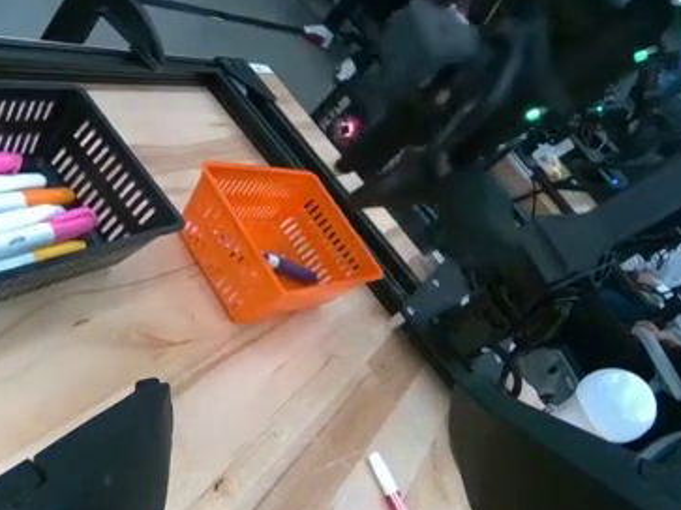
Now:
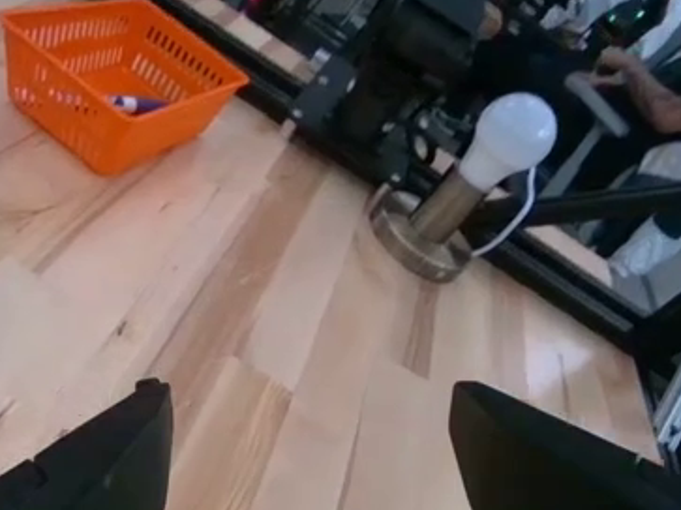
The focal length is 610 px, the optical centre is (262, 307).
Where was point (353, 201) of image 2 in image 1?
[437, 408]
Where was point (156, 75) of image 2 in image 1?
[299, 240]
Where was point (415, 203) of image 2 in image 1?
hidden
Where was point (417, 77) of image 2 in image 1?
[527, 314]
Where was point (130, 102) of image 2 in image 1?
[274, 259]
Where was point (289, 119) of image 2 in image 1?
[401, 313]
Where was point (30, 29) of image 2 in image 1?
[220, 178]
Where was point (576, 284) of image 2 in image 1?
out of view
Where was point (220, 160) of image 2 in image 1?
[333, 334]
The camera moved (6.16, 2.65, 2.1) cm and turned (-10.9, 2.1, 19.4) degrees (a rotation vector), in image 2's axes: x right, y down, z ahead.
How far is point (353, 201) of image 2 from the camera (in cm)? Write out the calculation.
Same point in image 1: (437, 408)
Lens distortion: small
Corrected for the turn = (437, 408) rotated by (10.9, -2.1, -19.4) degrees = (417, 234)
Shift in x = 417 - 353 = 64 px
Pixels from centre = 417 - 262 = 155 px
Depth = (focal length * move right - pixels from centre * move ahead) / shift = (610 * 6.16 - 155 * 2.1) / 64 = (3757.6 - 325.5) / 64 = 3432.1 / 64 = 53.6 cm
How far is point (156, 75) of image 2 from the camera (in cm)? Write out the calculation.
Same point in image 1: (299, 240)
Lens distortion: small
Corrected for the turn = (299, 240) rotated by (10.9, -2.1, -19.4) degrees = (233, 116)
Shift in x = 233 - 156 = 77 px
Pixels from centre = 233 - 262 = -29 px
Depth = (focal length * move right - pixels from centre * move ahead) / shift = (610 * 6.16 - (-29) * 2.1) / 77 = (3757.6 - (-60.9)) / 77 = 3818.5 / 77 = 49.6 cm
